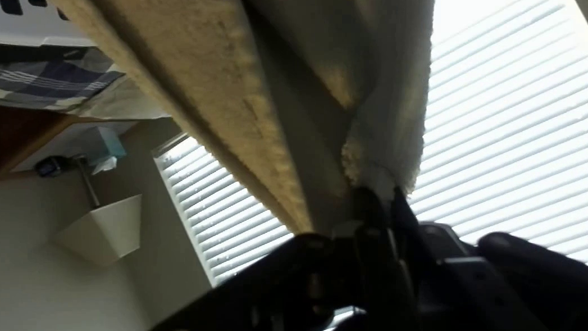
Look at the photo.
Of pixel (206, 235) and pixel (128, 87), the more remote from the camera is pixel (206, 235).
Of pixel (370, 217) and pixel (24, 234), the one farther from the camera is pixel (24, 234).
Comparing how far pixel (434, 253) and pixel (580, 52) are from the camera, the nearer is pixel (434, 253).
Pixel (296, 236) appears at a camera distance of 0.12 m.
distance from pixel (370, 217) to pixel (296, 236) is roughly 0.03 m
